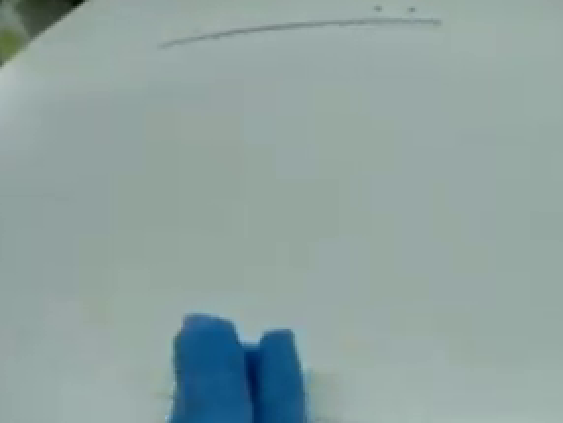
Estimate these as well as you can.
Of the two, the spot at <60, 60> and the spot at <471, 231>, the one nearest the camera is the spot at <471, 231>.
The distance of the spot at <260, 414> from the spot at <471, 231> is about 12.9 cm.
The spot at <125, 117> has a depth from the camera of 32.3 cm.
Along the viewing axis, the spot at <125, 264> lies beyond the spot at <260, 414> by 9.5 cm.
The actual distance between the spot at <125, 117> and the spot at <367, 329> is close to 26.5 cm.
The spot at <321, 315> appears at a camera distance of 16.2 cm.
